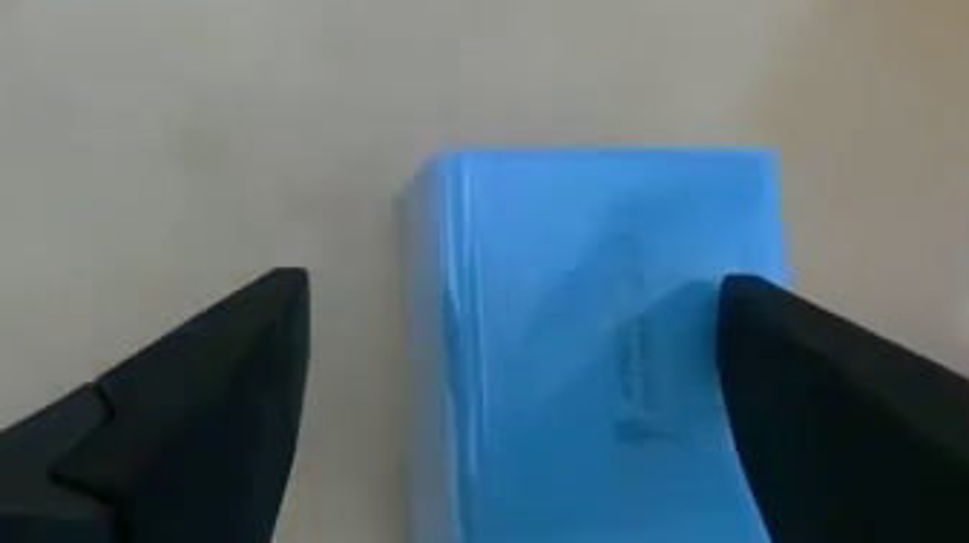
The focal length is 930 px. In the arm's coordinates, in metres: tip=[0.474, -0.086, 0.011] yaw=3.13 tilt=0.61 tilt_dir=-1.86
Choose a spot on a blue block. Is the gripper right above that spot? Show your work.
Blue block: pixel (602, 374)
Where the gripper would land: (508, 312)
Gap right in the picture ≈ 0.009 m
Gap up in the picture ≈ -0.008 m
Picture right, in the arm's axes = (cos(yaw), sin(yaw)) = (cos(3.13), sin(3.13)) = (-1.000, 0.012)
Picture up, in the arm's axes = (-sin(yaw), cos(yaw)) = (-0.012, -1.000)
Move = gap right · picture right + gap up · picture up = 0.009 · (-1.000, 0.012) + (-0.008) · (-0.012, -1.000) = (-0.009, 0.008) m
New position = tip + move = (0.474, -0.086) + (-0.009, 0.008) = (0.465, -0.078) m
Length of the move = √((-0.009)² + 0.008²) = 0.012 m
Lined up (within 0.02 m)? 0.012 < 0.02, so yes
